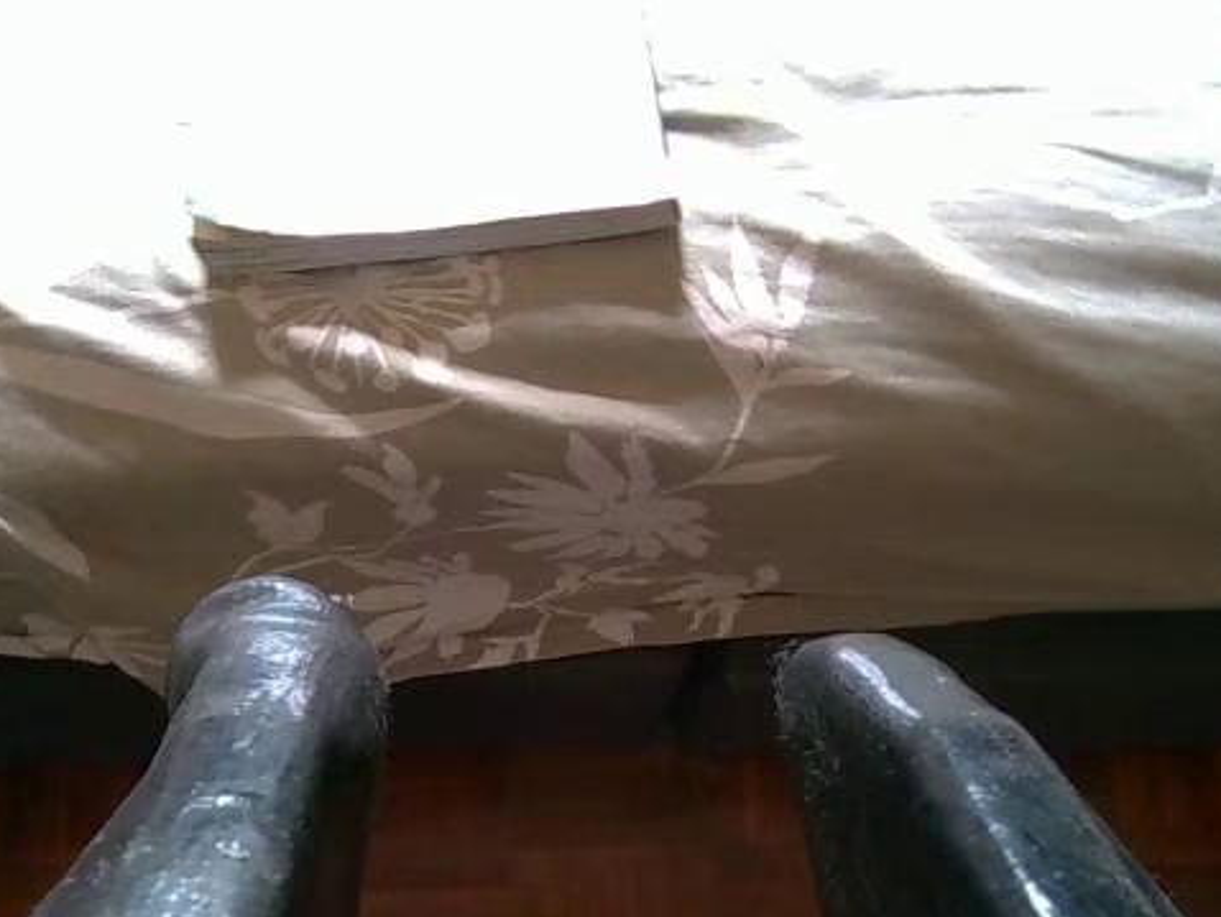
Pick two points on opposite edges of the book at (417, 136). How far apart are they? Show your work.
Real size ≈ 13.7 cm
Opposite edges: (190, 136), (662, 136)
Size in the image = 662 − 190 = 472 px
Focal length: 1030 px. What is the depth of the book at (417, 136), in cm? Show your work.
Depth = focal length × real size / size in the image = 1030 × 13.7 / 472 = 29.9 cm
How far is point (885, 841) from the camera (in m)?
0.077
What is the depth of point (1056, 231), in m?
0.299
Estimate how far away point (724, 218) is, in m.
0.297
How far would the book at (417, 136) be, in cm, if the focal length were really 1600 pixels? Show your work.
Depth = focal length × real size / size in the image = 1600 × 13.7 / 472 = 46.4 cm
